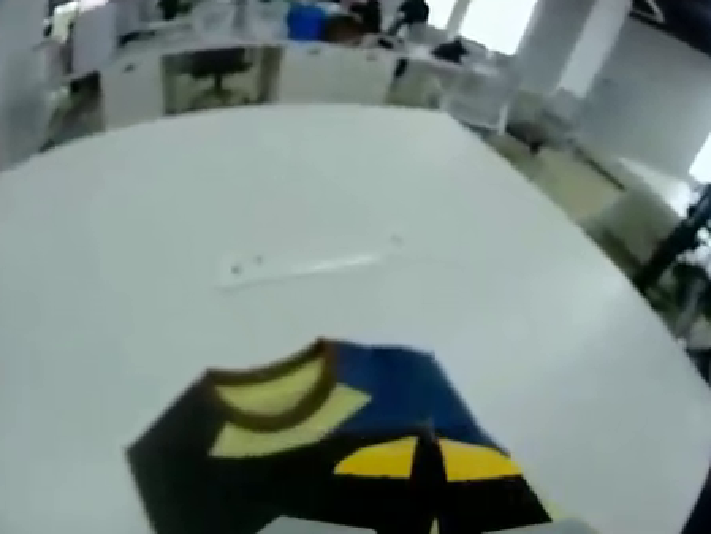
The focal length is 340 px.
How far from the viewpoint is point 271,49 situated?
6.588 ft

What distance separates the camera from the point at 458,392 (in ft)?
1.07

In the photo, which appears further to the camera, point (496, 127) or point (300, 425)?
point (496, 127)

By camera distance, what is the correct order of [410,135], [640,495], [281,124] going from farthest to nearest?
[410,135]
[281,124]
[640,495]

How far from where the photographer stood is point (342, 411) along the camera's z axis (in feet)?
0.96

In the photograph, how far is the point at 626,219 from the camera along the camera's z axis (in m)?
1.68

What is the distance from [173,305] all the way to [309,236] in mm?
204

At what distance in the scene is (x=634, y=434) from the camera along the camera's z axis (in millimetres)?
291

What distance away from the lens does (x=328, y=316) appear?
1.223 feet

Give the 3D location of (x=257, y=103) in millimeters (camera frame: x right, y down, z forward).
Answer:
(-914, -1420, 2631)

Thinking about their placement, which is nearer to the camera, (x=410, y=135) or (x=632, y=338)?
(x=632, y=338)

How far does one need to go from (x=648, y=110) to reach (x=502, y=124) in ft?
10.00

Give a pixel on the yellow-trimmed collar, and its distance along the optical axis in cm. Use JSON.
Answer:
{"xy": [279, 390], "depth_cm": 29.8}

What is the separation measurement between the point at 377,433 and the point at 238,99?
3.16m

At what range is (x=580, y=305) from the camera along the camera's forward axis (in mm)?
459

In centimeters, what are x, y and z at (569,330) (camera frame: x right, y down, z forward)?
(31.0, 8.9, 41.4)

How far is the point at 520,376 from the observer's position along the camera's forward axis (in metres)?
0.35

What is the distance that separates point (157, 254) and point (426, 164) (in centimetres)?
54.9
